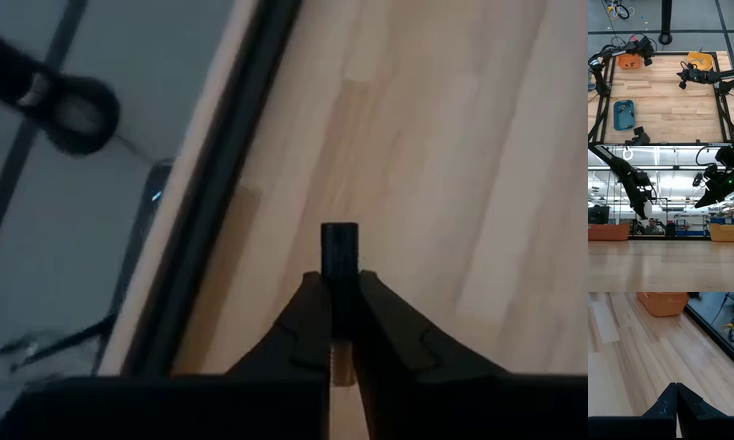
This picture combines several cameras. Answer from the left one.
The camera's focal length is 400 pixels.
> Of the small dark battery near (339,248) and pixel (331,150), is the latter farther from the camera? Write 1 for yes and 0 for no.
1
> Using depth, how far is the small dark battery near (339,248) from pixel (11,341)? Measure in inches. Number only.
56.4
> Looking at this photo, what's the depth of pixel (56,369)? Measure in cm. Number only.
115.7
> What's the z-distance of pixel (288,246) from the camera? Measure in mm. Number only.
209
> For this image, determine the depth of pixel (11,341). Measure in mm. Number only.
1190
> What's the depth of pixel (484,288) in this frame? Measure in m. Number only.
0.189
